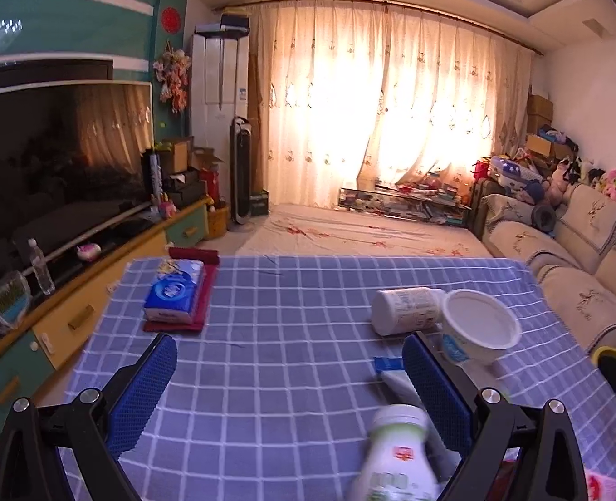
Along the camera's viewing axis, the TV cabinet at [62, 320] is 78 cm out.
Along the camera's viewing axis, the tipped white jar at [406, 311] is 26 cm out.
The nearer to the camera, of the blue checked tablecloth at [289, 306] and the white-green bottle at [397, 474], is the white-green bottle.
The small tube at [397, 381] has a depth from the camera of 20 cm.
